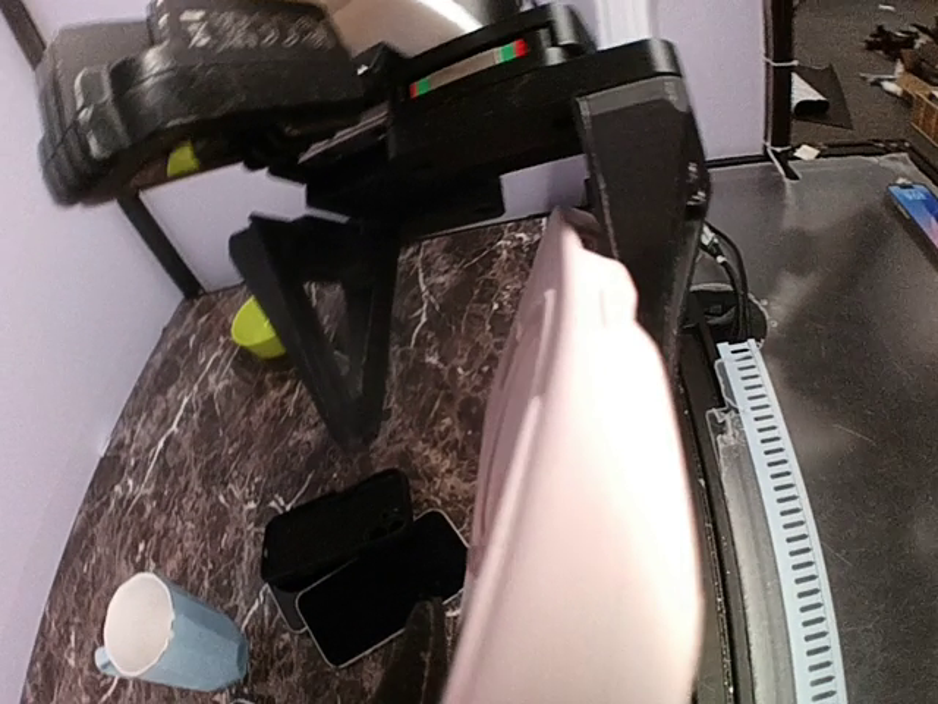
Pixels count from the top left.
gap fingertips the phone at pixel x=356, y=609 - 30.8 centimetres
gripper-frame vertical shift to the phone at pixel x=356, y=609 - down: 23.7 centimetres
